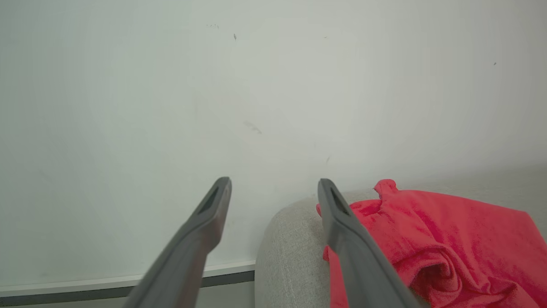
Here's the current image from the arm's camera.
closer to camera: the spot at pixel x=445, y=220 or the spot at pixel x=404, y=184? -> The spot at pixel x=445, y=220.
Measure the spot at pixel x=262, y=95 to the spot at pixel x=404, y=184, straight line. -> Around 42.3cm.
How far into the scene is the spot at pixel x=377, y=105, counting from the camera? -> Around 46.8cm.
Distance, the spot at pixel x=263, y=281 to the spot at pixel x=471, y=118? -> Around 58.7cm.
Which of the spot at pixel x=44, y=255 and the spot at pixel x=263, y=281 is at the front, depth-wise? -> The spot at pixel x=263, y=281.
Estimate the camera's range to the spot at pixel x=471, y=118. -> Around 50.3cm.
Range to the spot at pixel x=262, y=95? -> Around 43.3cm.
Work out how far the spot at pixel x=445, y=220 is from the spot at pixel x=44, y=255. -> Around 79.8cm.
